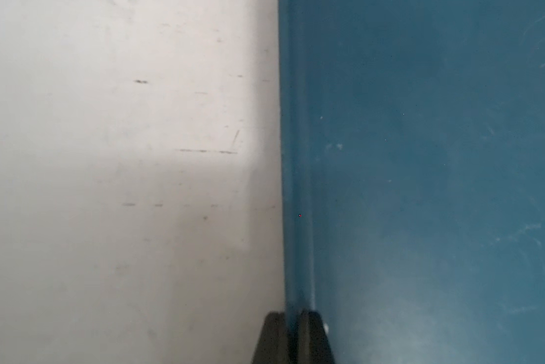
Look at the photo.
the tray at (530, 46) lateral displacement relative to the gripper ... right by 8 cm
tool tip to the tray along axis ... 6 cm
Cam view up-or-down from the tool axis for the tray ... up
